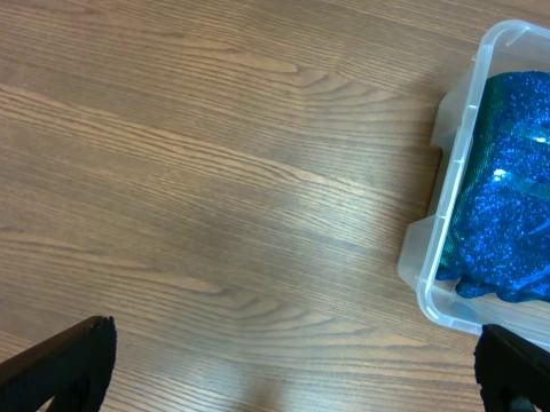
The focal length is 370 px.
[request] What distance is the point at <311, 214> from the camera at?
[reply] 45.1 cm
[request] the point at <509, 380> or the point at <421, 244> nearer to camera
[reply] the point at <509, 380>
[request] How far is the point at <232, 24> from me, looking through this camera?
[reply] 46.8 cm
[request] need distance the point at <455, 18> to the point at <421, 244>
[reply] 30.5 cm
